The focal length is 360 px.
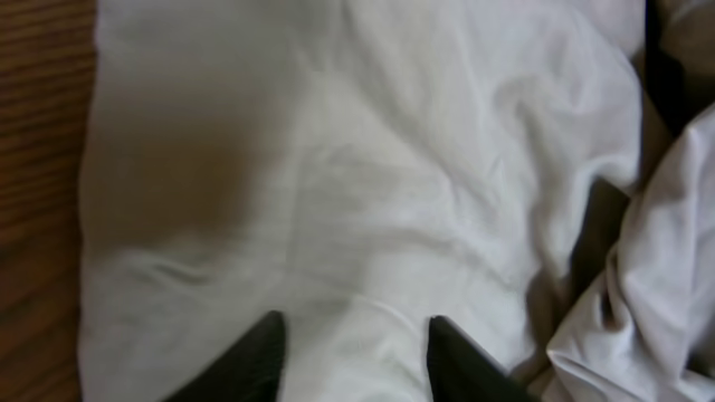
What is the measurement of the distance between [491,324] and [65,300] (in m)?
0.195

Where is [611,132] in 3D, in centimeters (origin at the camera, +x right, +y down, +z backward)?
(12.7, -3.5, -18.2)

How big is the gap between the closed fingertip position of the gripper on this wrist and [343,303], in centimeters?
7.5

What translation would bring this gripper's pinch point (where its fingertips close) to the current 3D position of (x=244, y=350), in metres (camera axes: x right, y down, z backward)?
(-0.022, -0.005, 0.025)

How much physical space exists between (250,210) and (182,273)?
0.037m

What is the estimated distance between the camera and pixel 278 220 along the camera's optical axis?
151 millimetres

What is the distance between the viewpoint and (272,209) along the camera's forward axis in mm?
149

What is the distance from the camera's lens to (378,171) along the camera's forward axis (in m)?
0.156

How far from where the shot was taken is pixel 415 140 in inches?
6.20

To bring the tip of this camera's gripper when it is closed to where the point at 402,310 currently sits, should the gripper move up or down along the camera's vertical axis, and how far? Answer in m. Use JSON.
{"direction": "down", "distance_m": 0.020}

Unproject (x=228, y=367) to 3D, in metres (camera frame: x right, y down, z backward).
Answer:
(-0.023, 0.029, -0.063)

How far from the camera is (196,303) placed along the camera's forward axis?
0.150 metres

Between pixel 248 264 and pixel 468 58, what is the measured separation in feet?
0.418

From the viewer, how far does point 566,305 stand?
207mm

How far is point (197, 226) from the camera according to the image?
142 millimetres

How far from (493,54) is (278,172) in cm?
10.5

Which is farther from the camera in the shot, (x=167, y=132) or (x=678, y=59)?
(x=678, y=59)

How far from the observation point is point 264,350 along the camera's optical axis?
0.073 m

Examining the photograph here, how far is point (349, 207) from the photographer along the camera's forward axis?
15.7 centimetres

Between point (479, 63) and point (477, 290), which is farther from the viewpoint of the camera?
point (477, 290)

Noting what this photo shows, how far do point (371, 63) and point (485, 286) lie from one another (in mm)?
125

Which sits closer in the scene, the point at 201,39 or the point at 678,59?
the point at 201,39

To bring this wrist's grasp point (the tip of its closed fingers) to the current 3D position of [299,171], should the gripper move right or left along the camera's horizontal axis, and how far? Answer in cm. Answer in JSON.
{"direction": "left", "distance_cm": 2.3}

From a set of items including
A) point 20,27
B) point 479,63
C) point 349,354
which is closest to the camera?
point 20,27

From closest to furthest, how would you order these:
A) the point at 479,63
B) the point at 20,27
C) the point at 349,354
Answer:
the point at 20,27
the point at 479,63
the point at 349,354

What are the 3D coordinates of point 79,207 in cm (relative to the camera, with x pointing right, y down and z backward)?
(-10.1, 0.2, -13.0)

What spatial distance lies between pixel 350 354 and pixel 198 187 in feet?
0.348
